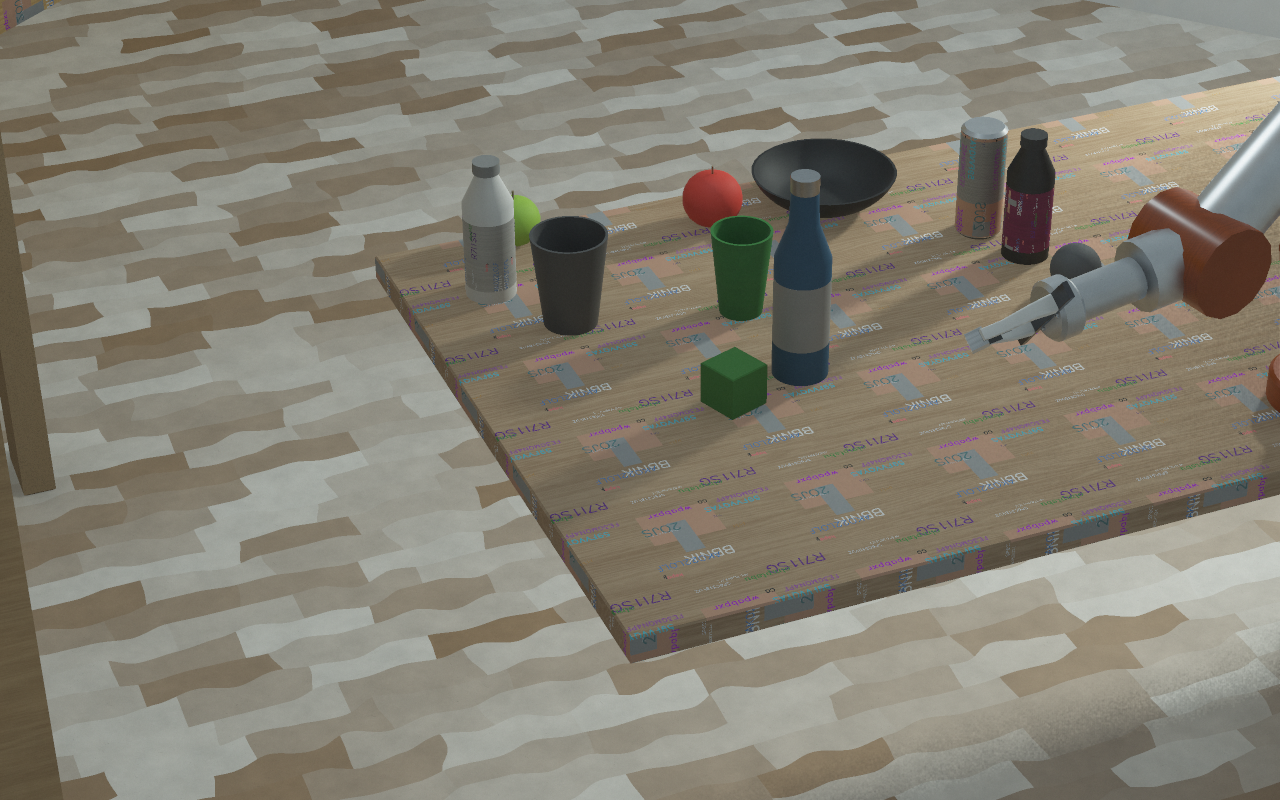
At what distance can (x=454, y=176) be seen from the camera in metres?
5.030

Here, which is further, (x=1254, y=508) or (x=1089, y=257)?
(x=1254, y=508)

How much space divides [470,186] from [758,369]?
39.7 cm

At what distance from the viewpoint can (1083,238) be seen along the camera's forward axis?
2957 mm

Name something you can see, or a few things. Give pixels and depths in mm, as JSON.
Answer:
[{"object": "bottle", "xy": [1029, 201], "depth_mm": 2862}]

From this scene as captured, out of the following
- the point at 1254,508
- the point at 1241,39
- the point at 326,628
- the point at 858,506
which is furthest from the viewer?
the point at 1241,39

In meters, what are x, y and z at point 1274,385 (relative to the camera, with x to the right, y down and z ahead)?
(0.648, -0.015, 2.632)

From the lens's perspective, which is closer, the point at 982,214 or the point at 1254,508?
the point at 982,214

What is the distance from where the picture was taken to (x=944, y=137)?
203.07 inches

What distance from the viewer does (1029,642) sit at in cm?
376.7

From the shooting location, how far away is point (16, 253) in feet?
12.751

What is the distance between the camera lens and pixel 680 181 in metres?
5.006

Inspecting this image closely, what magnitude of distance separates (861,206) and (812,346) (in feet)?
1.142

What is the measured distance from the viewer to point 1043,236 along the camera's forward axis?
289.2 centimetres

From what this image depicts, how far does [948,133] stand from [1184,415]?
2.595 m

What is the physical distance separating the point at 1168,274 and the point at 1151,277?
16mm

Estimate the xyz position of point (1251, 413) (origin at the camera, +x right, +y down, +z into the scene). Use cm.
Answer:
(62.7, 1.4, 264.0)

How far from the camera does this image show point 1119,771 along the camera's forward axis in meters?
3.524
